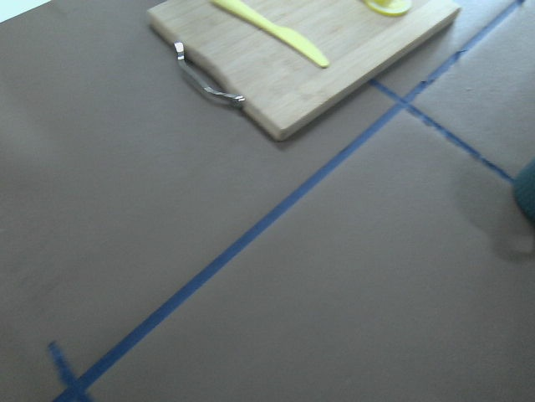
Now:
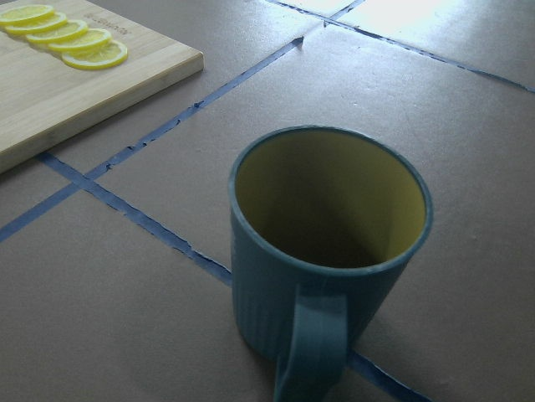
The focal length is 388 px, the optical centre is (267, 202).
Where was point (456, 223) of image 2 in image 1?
out of view
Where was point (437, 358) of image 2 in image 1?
out of view
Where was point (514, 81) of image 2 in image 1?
out of view
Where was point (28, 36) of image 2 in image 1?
out of view
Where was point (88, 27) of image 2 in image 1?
out of view
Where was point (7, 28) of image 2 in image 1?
out of view
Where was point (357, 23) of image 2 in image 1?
out of view
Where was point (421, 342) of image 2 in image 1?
out of view
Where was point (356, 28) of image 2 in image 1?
out of view
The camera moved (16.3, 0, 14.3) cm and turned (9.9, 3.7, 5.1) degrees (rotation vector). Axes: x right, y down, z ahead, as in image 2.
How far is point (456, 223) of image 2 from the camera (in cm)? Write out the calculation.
Match in image 1: out of view, so can't triangulate
Depth by eye ~ 28.2 cm
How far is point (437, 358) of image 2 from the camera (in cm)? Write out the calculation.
Match in image 1: out of view, so can't triangulate
Depth by eye ~ 21.1 cm
